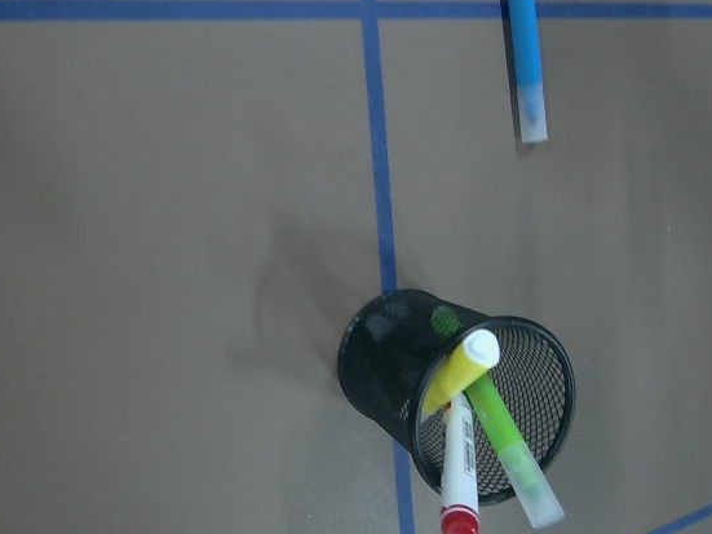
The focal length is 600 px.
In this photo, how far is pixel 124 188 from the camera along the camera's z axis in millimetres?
281

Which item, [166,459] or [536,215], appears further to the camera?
[536,215]

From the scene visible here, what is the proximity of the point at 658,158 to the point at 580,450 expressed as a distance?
210 mm

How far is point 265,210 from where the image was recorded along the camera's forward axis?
309mm

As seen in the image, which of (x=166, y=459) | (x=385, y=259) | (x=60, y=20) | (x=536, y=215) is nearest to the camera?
(x=60, y=20)

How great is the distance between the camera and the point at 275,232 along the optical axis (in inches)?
12.31

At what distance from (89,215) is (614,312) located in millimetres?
337

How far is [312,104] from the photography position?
1.016 ft

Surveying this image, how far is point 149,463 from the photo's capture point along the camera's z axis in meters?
0.305

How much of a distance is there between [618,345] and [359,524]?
216 millimetres

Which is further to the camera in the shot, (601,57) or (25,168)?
(601,57)

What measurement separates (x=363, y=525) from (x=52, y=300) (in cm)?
21.8

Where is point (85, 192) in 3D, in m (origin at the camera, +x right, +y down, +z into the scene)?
(-0.124, -0.034, 0.275)

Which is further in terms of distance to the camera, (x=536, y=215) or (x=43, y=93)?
(x=536, y=215)

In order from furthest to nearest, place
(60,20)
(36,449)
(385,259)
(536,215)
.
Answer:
(536,215), (385,259), (36,449), (60,20)

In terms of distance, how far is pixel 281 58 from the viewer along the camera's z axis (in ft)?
0.984

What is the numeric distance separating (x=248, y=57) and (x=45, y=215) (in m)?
0.120

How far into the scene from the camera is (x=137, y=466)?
30.3 centimetres

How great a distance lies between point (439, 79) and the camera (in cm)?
33.6

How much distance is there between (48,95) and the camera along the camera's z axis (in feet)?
0.862

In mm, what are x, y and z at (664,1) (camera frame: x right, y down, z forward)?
(204, -175, 392)

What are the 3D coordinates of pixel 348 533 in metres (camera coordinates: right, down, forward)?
(-0.005, 0.158, 0.358)

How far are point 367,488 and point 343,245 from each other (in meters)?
0.147
